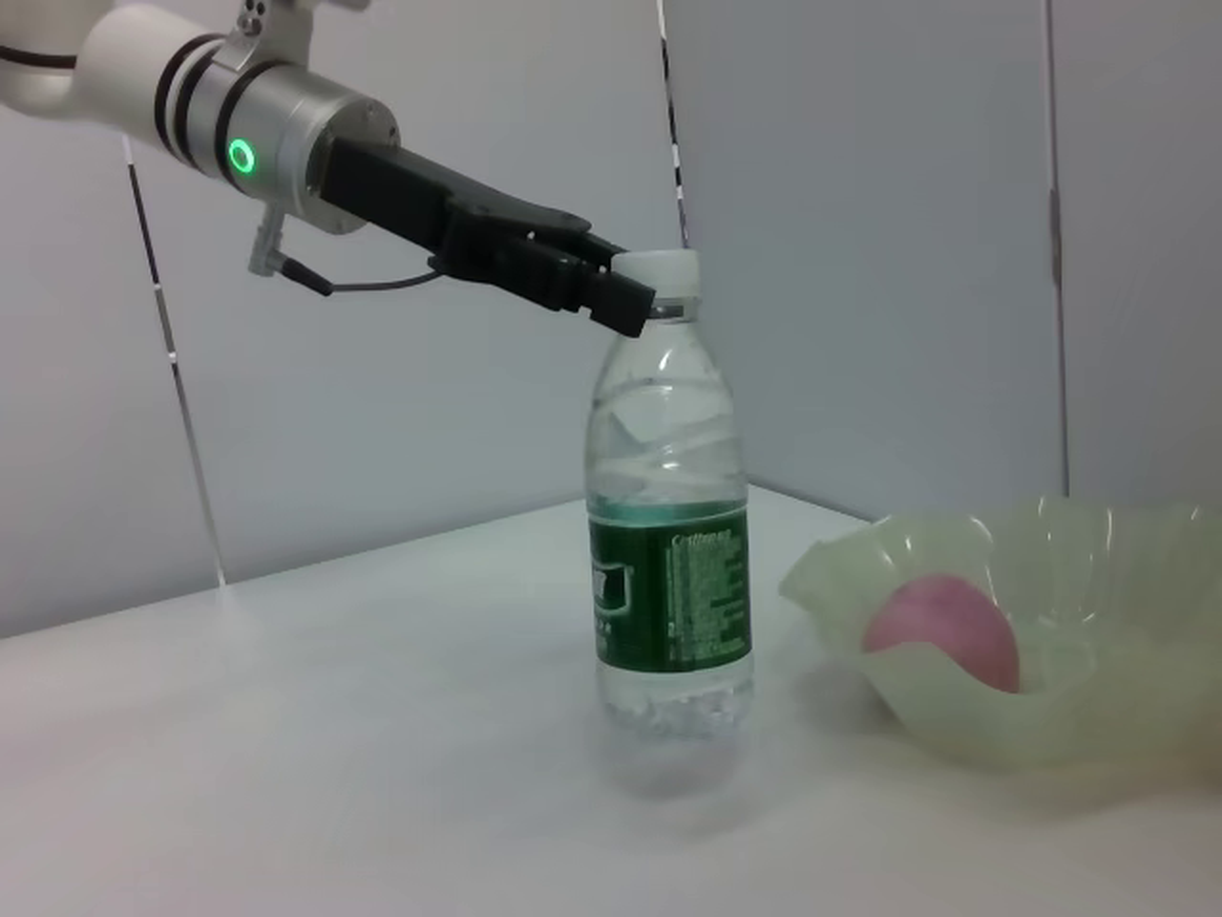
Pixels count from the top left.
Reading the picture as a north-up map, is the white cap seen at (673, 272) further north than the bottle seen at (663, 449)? yes
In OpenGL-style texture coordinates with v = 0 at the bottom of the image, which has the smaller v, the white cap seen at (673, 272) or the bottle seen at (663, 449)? the bottle
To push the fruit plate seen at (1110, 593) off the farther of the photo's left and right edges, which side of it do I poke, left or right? right
